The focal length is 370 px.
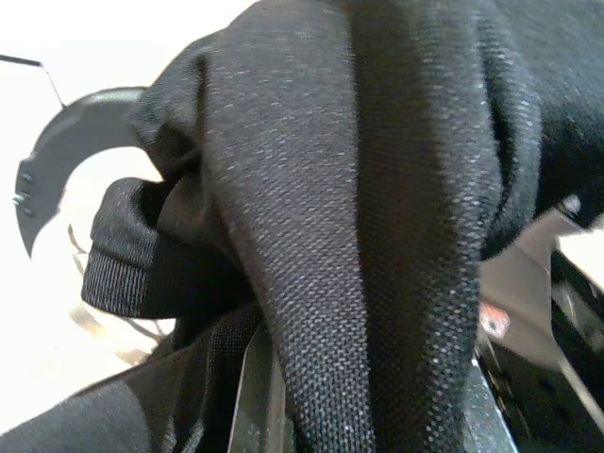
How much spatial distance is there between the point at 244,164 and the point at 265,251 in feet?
0.060

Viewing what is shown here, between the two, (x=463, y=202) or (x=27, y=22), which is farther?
(x=27, y=22)

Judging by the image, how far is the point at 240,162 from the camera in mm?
76

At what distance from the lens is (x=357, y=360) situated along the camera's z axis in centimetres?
6.8

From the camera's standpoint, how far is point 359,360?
0.225ft

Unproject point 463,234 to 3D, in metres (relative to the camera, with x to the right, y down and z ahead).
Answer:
(0.028, 0.001, 0.064)

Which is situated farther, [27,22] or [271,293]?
[27,22]

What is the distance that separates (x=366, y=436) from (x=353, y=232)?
3.7 cm

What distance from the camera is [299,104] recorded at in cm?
7.8

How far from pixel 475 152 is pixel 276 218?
3.9 centimetres

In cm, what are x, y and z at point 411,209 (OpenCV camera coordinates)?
(2.0, -0.4, 6.8)

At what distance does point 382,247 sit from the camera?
7.0cm

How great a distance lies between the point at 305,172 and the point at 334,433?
49 millimetres

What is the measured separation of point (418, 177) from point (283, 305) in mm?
35

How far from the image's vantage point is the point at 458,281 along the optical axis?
2.50 inches

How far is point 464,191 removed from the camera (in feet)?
0.212

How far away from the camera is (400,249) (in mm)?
68

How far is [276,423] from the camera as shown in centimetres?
6.7

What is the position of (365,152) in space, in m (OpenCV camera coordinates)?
(0.013, -0.016, 0.075)

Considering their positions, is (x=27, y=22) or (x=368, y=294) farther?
(x=27, y=22)
